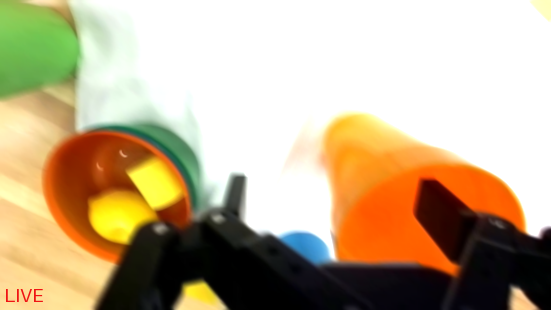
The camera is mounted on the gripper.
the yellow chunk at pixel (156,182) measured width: 3.1 cm
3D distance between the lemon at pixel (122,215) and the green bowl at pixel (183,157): 6.9 cm
